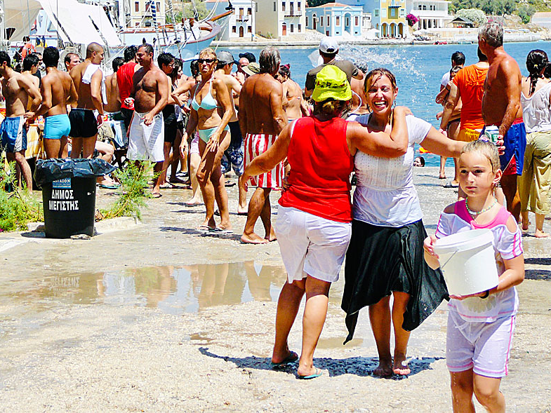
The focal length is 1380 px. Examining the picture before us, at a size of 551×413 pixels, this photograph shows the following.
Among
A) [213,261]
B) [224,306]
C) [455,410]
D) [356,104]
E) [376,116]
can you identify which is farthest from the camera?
[356,104]

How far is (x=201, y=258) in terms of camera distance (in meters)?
12.8

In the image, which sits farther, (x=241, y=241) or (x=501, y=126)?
(x=241, y=241)

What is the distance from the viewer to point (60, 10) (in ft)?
162

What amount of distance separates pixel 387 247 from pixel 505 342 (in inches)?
68.6

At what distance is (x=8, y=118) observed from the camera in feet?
59.0

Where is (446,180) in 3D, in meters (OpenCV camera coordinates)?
(2.69, -0.41, 21.64)

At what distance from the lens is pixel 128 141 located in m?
19.6

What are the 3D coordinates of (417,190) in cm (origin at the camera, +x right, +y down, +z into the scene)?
(205, -23, 1985)

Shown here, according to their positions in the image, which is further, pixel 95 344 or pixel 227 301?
pixel 227 301

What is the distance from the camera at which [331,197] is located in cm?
740

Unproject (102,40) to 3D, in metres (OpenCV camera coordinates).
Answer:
(-6.69, -6.45, 53.51)

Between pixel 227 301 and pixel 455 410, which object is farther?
pixel 227 301

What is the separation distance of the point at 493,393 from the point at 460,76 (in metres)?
9.07

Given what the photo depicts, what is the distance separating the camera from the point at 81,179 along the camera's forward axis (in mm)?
13684

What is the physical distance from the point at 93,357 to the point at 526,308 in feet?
11.3

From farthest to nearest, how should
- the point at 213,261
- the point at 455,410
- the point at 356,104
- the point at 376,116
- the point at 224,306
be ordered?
the point at 356,104, the point at 213,261, the point at 224,306, the point at 376,116, the point at 455,410

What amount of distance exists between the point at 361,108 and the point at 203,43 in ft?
216

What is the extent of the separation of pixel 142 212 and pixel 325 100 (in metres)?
9.91

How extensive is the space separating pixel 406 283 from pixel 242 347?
152cm

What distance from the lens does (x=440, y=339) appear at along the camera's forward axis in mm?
8700

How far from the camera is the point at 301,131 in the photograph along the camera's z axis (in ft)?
24.4

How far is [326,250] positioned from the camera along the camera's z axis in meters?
7.40
